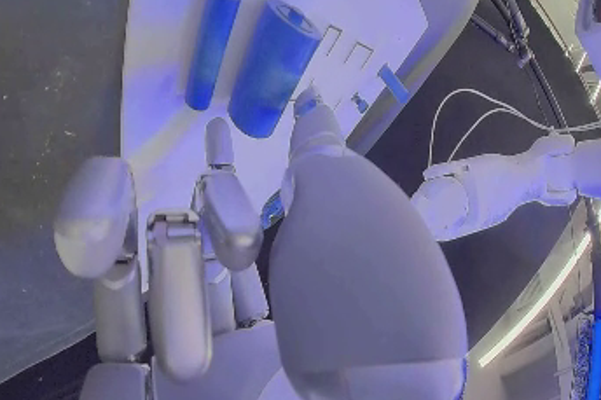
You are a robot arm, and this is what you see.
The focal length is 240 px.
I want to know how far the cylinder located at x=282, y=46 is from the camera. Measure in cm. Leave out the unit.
10.6
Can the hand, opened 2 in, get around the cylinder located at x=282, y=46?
yes
